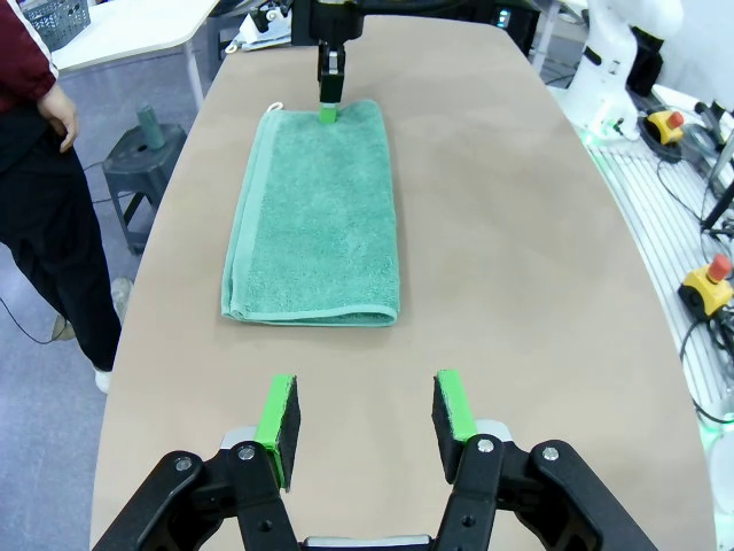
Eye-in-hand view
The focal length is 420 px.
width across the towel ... 180 millimetres.
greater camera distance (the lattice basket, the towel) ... The lattice basket.
